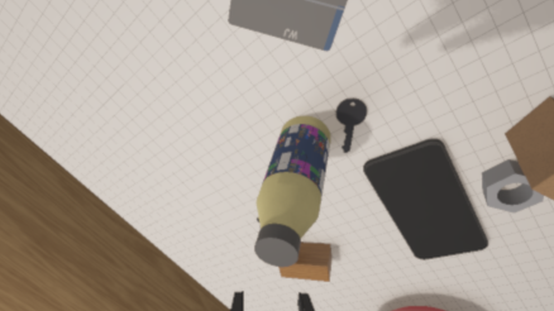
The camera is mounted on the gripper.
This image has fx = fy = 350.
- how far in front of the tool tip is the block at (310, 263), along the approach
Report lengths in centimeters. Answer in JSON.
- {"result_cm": 21.2}
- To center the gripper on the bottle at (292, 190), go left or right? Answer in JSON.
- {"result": "right"}
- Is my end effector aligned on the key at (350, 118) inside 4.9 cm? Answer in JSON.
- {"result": false}
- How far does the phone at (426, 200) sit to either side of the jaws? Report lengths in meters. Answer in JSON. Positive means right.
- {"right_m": 0.160}
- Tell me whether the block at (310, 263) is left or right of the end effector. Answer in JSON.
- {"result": "right"}
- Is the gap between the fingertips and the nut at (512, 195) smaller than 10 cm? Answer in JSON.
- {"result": false}
